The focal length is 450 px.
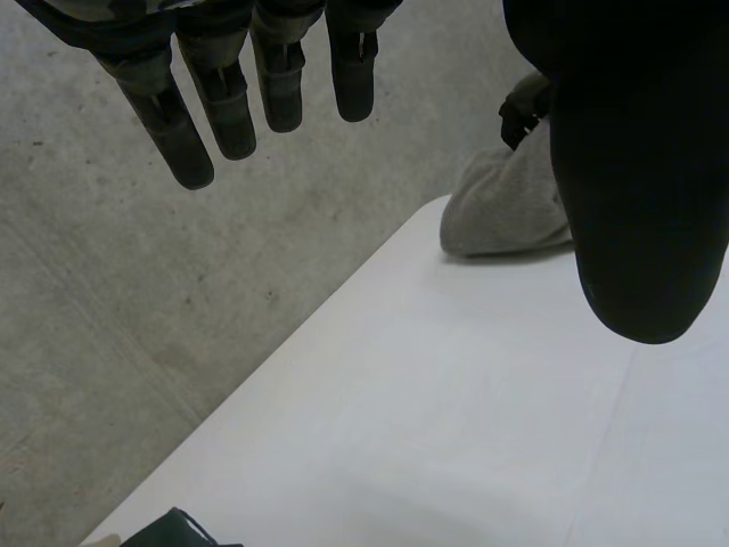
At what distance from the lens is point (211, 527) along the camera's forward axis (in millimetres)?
424

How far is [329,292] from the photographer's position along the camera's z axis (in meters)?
0.826

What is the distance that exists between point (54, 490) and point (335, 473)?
15.49 inches

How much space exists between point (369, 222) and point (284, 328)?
0.940 ft

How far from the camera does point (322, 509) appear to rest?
36.1 cm

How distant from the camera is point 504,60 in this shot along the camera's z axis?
1290 mm

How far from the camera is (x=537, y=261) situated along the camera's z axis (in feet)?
1.688

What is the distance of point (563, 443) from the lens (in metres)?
0.294

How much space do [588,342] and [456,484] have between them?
0.157 m

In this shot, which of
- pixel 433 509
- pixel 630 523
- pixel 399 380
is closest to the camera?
pixel 630 523

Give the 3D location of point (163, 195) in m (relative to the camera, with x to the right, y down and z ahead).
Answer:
(-0.297, -0.121, 0.655)

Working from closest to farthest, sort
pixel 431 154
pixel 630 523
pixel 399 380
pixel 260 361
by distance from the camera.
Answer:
pixel 630 523 → pixel 399 380 → pixel 260 361 → pixel 431 154

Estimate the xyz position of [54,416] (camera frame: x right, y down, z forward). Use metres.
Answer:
(-0.384, 0.172, 0.547)

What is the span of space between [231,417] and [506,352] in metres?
0.393

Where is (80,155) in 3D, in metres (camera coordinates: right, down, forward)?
(-0.381, -0.163, 0.592)

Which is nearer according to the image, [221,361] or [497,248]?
[497,248]

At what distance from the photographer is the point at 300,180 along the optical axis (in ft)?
2.657

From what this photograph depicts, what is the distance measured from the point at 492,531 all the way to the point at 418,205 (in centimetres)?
80.1

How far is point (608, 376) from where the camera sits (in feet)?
1.050

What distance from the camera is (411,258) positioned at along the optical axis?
2.470ft

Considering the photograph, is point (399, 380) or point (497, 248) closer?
point (399, 380)

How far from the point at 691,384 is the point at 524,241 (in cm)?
27.4
